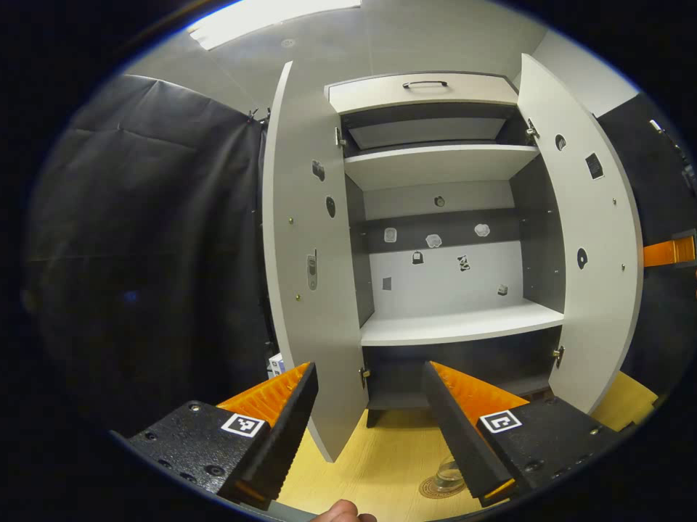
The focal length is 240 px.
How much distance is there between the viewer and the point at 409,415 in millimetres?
524

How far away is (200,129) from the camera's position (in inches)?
22.78

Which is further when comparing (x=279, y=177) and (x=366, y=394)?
(x=366, y=394)

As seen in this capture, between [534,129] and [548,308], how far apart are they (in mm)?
504

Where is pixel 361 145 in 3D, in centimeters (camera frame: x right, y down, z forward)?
(3.5, -43.1, 67.5)

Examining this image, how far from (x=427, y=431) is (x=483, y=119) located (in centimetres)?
101.5

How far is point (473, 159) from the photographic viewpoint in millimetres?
459

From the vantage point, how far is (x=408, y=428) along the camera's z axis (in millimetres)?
465

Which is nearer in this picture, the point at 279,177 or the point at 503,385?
the point at 279,177

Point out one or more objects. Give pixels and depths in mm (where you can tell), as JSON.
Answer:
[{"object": "grey cabinet", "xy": [444, 167], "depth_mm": 524}, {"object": "round brown coaster", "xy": [432, 489]}, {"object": "light wooden tabletop", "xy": [382, 457]}]

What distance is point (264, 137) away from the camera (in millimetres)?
888

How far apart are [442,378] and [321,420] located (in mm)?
231

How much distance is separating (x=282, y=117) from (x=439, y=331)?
20.48 inches

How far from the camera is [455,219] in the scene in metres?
0.649

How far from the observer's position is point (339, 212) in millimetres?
422

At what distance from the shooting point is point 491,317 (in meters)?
0.477

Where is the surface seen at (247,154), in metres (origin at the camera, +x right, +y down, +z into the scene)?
(-0.431, -0.503, 0.816)

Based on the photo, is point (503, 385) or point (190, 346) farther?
point (190, 346)
